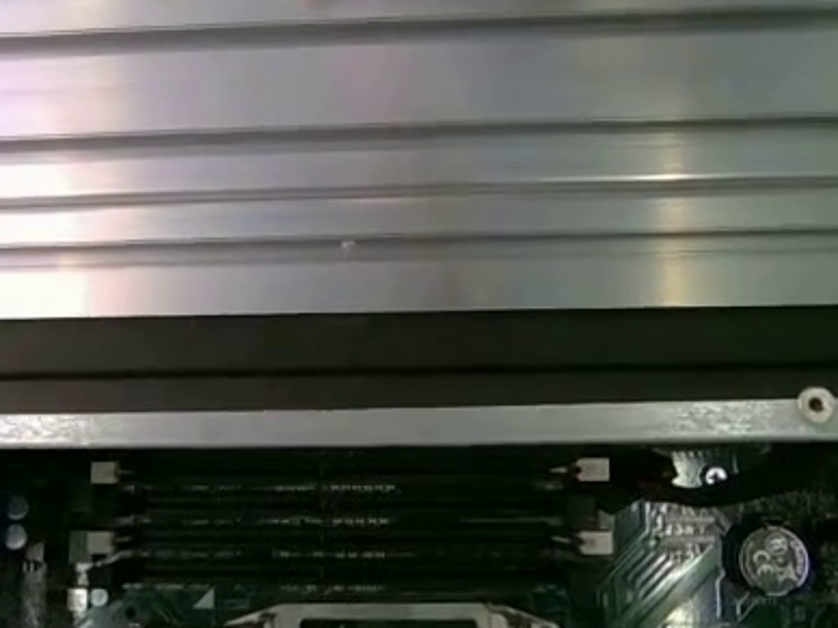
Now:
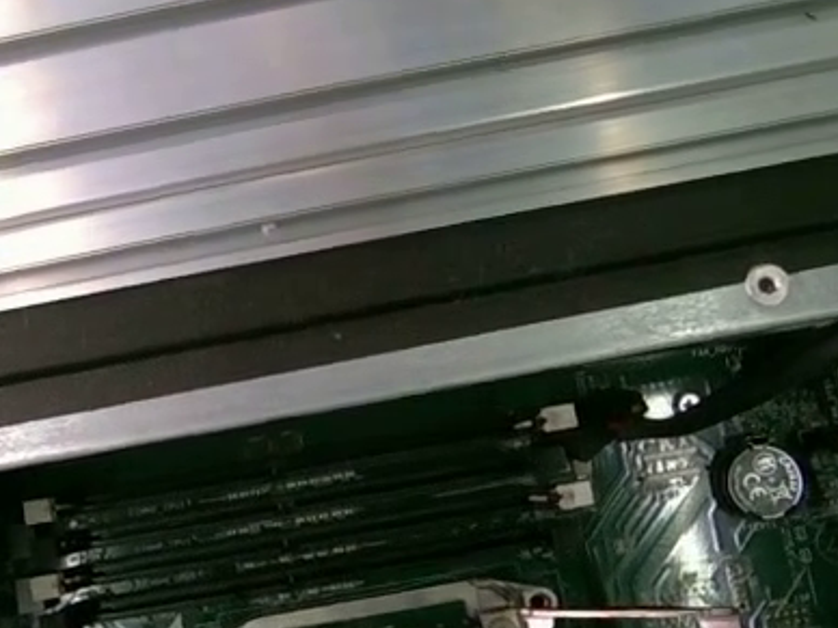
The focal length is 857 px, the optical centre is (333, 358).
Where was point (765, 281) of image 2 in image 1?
[815, 401]
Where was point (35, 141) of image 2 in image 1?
[145, 128]
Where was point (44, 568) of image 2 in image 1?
[98, 525]
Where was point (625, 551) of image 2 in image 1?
[632, 602]
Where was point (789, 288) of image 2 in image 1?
[835, 409]
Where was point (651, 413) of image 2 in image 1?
[679, 480]
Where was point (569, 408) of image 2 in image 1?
[603, 463]
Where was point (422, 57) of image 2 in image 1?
[519, 110]
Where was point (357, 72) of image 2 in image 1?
[456, 114]
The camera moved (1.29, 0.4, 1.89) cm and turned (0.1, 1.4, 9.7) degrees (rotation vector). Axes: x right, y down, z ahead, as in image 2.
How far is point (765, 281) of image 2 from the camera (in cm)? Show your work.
Match in image 1: (815, 401)
Lens distortion: small
With the camera's turn undone = (815, 401) rotated by (-0.1, -1.4, -9.7) degrees = (788, 323)
Shift in y = 323 - 281 = 42 px
Pixels from centre = 323 - 358 = -35 px
Depth = (focal length × move down - pixels from centre × move ahead) / shift = (857 × 0.4 - (-35) × 1.89) / 42 = (342.8 - (-66.15)) / 42 = 408.95 / 42 = 9.7 cm
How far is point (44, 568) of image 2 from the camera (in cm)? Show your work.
Match in image 1: (98, 525)
Lens distortion: small
With the camera's turn undone = (98, 525) rotated by (-0.1, -1.4, -9.7) degrees = (107, 567)
Shift in x = 107 - 44 = 63 px
Pixels from centre = 107 - 333 = -226 px
Depth = (focal length × move right - pixels from centre × move ahead) / shift = (857 × 1.29 - (-226) × 1.89) / 63 = (1105.53 - (-427.14)) / 63 = 1532.67 / 63 = 24.3 cm
